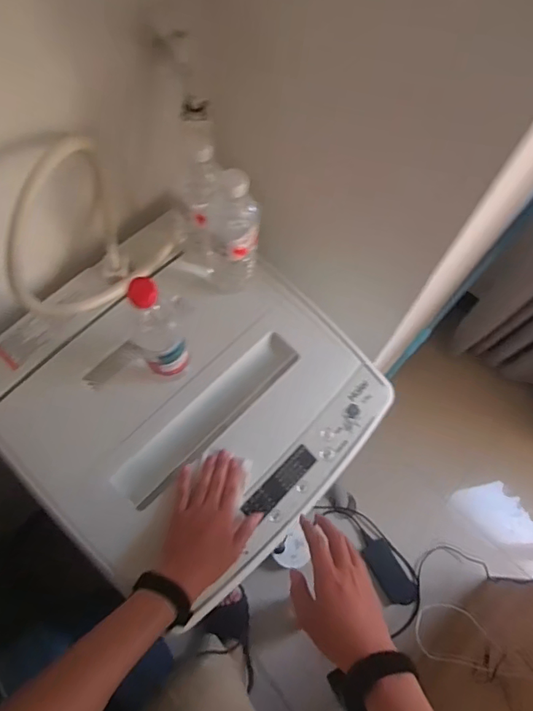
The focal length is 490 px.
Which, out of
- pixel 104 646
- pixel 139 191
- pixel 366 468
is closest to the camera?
pixel 104 646

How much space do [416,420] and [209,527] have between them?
1.199 metres

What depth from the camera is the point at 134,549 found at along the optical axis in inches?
25.17

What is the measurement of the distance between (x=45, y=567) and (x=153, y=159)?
885mm

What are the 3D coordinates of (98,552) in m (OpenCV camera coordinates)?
(-0.216, 0.254, 0.633)

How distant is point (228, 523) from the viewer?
64.6 centimetres

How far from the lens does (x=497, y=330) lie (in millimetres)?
1527

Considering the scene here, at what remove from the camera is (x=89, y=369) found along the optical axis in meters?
0.730

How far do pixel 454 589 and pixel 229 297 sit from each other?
4.059 feet

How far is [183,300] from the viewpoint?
2.557ft

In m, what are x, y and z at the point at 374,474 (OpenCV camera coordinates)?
(0.361, 0.398, 1.636)

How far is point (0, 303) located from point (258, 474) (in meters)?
0.514

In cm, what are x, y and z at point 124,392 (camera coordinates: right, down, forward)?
(-20.8, 5.4, 71.9)

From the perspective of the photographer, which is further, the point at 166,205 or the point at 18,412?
the point at 166,205

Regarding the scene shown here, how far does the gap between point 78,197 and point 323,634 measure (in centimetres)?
66.2

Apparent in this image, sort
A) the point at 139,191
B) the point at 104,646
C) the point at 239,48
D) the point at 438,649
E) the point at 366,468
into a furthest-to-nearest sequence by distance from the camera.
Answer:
the point at 366,468
the point at 438,649
the point at 139,191
the point at 239,48
the point at 104,646

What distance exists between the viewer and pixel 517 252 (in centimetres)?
122.0

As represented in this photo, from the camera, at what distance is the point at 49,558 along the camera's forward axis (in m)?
1.083

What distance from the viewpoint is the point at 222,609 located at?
4.367 ft

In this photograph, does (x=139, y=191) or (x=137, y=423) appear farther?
(x=139, y=191)

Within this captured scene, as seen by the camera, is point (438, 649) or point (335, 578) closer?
point (335, 578)

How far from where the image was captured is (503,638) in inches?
47.37

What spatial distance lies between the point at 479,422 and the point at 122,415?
1.396 metres
